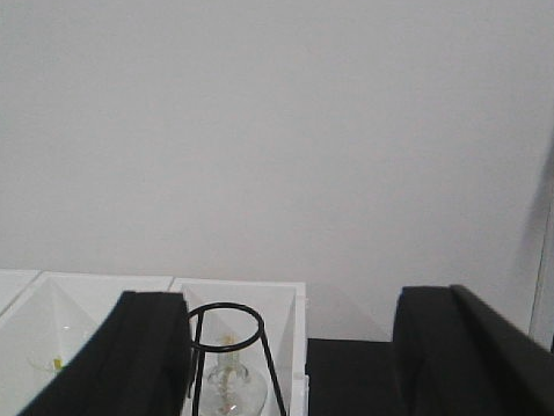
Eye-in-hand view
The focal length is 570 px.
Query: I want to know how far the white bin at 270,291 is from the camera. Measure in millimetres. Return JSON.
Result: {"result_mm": 682}
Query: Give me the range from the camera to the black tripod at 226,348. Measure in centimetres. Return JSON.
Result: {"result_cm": 52.6}
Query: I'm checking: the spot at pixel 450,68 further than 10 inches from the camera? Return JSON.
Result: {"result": true}
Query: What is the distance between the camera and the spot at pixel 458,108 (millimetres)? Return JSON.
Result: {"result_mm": 662}
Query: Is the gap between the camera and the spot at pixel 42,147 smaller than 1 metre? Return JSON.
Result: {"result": true}
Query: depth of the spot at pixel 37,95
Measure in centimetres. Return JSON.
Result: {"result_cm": 69.2}
